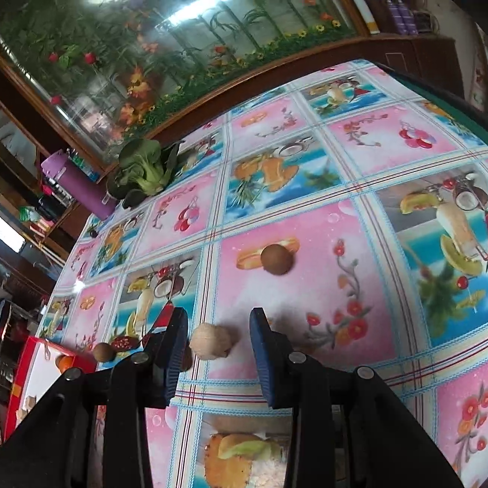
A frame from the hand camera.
Q1. How wide is the brown round fruit located at <276, 258>, for grasping purposes, in meters? Reply in plain English.
A1. About 0.023 m across.

Q2. How distant is the brown round fruit located at <276, 258> from the purple thermos bottle located at <59, 168>, in meters? Reply in plain English.
A2. roughly 0.520 m

Q3. farther from camera: the purple thermos bottle located at <59, 168> or the brown round fruit located at <276, 258>? Reply in plain English.
A3. The purple thermos bottle, by depth.

